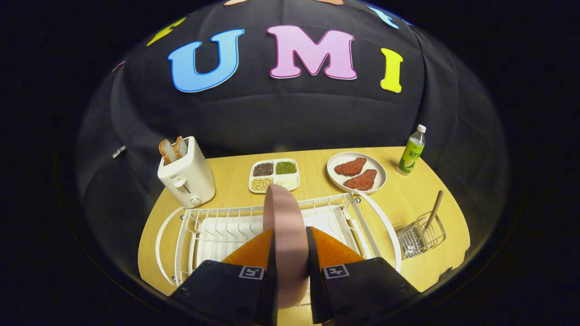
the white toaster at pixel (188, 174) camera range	30 centimetres
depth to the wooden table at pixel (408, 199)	35 centimetres
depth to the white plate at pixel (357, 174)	45 centimetres
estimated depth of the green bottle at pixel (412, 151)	37 centimetres
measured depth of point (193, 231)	30 centimetres
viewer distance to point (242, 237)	31 centimetres
